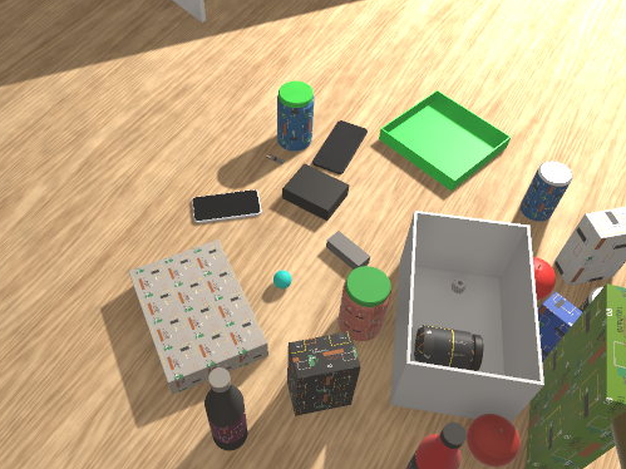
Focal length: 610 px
**what's the real distance the bottle seen at x=434, y=462 to the spot at pixel x=336, y=166
1. 72 centimetres
2. 158 centimetres**
1

**Judging by depth only, is the box seen at x=321, y=373 nearer to the viewer than the spot at pixel x=336, y=166?
1. Yes
2. No**
1

**How far from the camera would you say the bottle seen at x=434, y=462 is?
1. 86 centimetres
2. 173 centimetres**
1

**Where along the depth axis is the spot at pixel x=595, y=241, counting from the camera?
1. 113 centimetres
2. 211 centimetres
3. 61 centimetres**
1

**camera to the spot at pixel x=304, y=30 distance pls
1. 308 centimetres
2. 555 centimetres
3. 171 centimetres**
3

**Distance of the spot at pixel x=551, y=345 from the lens?
1. 49 centimetres
2. 107 centimetres**
2

**Need depth of the spot at pixel x=354, y=262 from the camera.
1. 122 centimetres
2. 19 centimetres
3. 35 centimetres
4. 65 centimetres**
1

**From the camera, how far is the spot at pixel x=156, y=320?
1. 109 centimetres
2. 51 centimetres
3. 74 centimetres**
1

